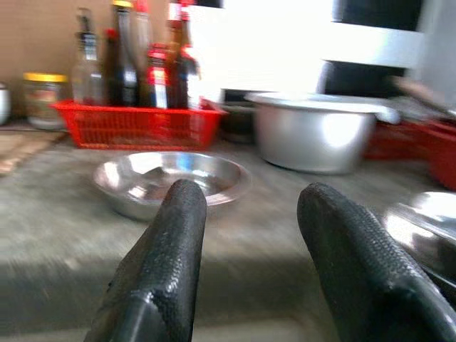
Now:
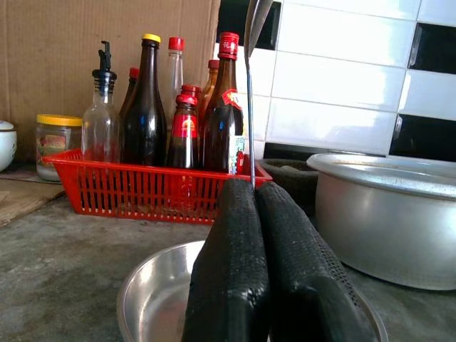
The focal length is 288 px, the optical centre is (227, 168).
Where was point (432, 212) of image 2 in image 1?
[316, 120]
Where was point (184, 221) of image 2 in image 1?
[161, 148]
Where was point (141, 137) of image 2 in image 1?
[121, 85]
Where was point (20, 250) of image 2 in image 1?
[49, 167]
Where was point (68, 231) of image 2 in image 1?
[78, 158]
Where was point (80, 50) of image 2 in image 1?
[52, 12]
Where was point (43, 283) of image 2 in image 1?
[76, 179]
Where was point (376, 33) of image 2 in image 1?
out of view
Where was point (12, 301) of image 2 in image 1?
[62, 186]
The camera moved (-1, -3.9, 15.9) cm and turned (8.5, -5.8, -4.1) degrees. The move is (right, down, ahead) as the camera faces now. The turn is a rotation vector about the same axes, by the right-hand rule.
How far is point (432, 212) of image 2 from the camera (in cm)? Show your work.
Match in image 1: (316, 120)
Lens distortion: small
With the camera's turn undone = (316, 120) rotated by (-8.5, 5.8, 4.1) degrees = (350, 170)
Shift in x = 350 − 432 = -82 px
Pixels from centre = 350 − 227 = 123 px
Depth = (focal length × move right − pixels from centre × move ahead) ÷ shift = (288 × (-1) − 123 × 15.9) ÷ (-82) = (-288 − 1955.7) ÷ (-82) = -2243.7 ÷ (-82) = 27.4 cm
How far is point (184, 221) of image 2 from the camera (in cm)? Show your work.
Match in image 1: (161, 148)
Lens distortion: small
With the camera's turn undone = (161, 148) rotated by (-8.5, 5.8, 4.1) degrees = (191, 187)
Shift in y = 187 − 221 = -34 px
Pixels from centre = 187 − 168 = 19 px
Depth = (focal length × move down − pixels from centre × move ahead) ÷ shift = (288 × (-3.9) − 19 × 15.9) ÷ (-34) = (-1123.2 − 302.1) ÷ (-34) = -1425.3 ÷ (-34) = 41.9 cm
